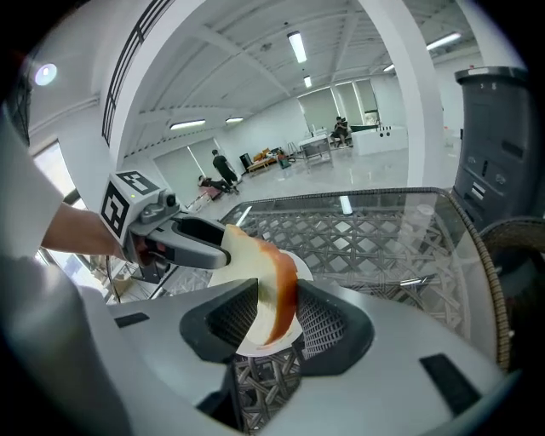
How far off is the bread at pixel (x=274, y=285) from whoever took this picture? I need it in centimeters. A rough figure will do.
Roughly 9 cm from the viewpoint.
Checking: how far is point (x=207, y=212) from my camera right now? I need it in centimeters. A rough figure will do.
The depth is 411 cm.
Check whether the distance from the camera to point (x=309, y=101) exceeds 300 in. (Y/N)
N
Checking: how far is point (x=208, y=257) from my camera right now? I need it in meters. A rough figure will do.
Point (x=208, y=257) sits about 0.13 m away.
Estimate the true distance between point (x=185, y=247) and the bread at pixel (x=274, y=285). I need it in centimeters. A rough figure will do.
Approximately 10 cm.
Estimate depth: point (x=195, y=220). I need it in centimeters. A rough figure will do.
18 cm, roughly.
